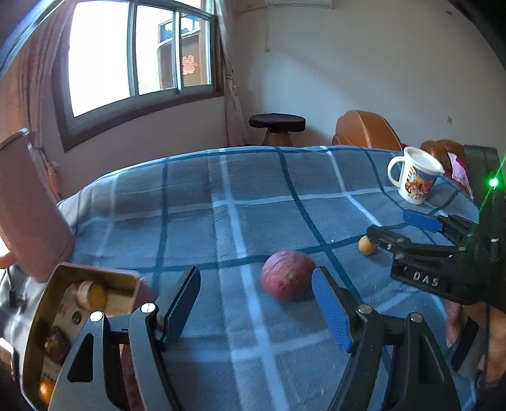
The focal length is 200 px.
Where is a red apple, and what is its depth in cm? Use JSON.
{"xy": [288, 280], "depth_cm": 15.0}
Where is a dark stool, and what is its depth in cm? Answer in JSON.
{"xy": [277, 122], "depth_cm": 179.0}
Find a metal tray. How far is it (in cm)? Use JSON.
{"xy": [95, 272], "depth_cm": 14.5}
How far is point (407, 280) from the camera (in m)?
0.105
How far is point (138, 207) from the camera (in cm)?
27.3
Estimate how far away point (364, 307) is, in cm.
7.2
